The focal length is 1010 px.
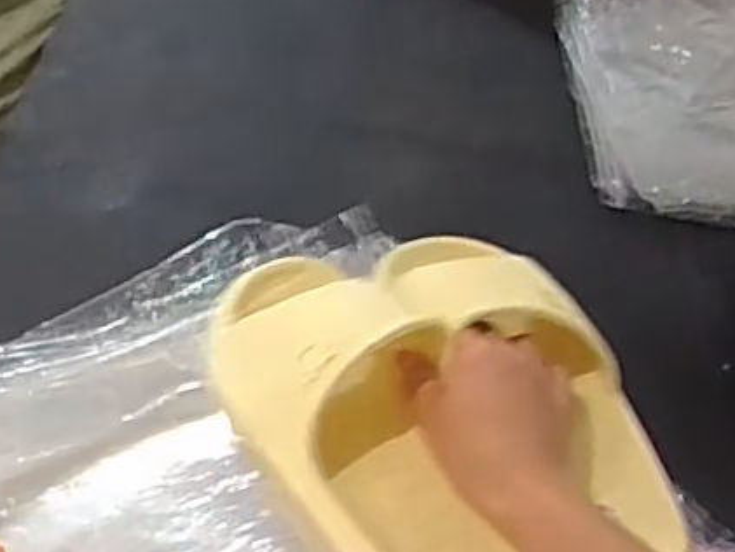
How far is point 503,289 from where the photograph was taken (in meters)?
0.58

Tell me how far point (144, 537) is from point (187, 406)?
88 mm

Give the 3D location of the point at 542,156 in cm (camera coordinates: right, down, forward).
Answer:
(13.1, -8.8, 79.7)

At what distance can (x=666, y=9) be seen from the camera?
0.98m

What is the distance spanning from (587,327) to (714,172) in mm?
279

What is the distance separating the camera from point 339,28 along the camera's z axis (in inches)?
35.91

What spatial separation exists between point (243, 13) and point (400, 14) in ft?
0.46

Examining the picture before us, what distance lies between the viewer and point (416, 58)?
2.873ft

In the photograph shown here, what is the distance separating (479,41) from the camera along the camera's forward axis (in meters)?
0.89

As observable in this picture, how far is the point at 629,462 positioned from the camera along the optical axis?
1.767ft

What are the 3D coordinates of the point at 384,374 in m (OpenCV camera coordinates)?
(0.009, 0.055, 0.558)

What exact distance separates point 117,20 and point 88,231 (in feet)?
1.00

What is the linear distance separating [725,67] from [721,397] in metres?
0.41

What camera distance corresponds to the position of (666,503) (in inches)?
20.41

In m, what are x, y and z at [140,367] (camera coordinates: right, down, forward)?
(-0.126, 0.051, 0.547)

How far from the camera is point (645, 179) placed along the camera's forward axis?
789 millimetres

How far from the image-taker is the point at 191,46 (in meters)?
0.88
